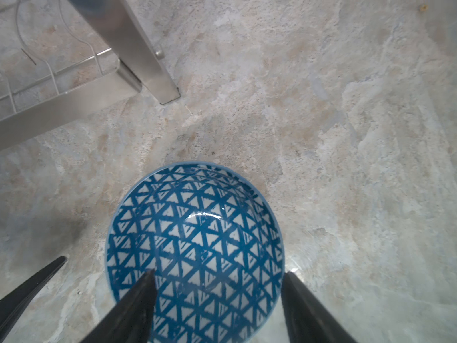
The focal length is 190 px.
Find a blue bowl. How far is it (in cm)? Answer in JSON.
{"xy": [194, 226], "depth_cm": 16.9}
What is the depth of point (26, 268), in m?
0.192
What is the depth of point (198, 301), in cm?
15.4
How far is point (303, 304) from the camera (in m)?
0.070
